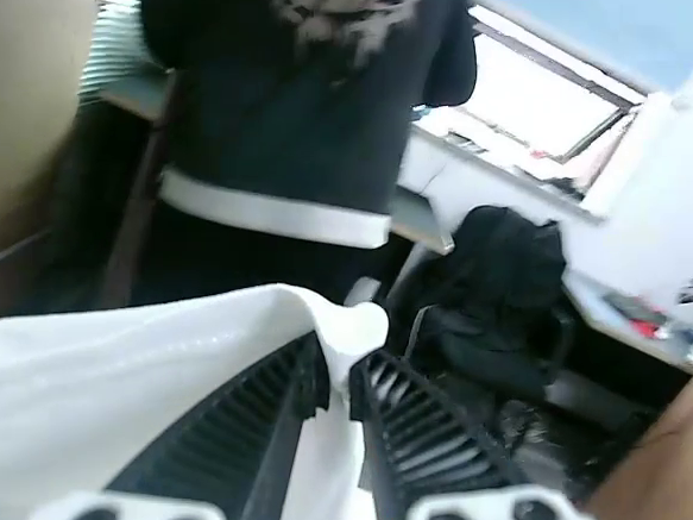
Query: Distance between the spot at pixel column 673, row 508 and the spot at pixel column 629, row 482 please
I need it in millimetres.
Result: roughly 185 millimetres
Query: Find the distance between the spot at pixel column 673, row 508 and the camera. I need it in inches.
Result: roughly 63.4 inches
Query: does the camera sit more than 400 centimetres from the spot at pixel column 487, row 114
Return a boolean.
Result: false
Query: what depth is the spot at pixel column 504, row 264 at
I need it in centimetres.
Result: roughly 205.6 centimetres
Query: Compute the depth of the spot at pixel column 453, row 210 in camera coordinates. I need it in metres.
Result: roughly 2.365 metres
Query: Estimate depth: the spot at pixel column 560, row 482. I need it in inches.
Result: roughly 80.7 inches
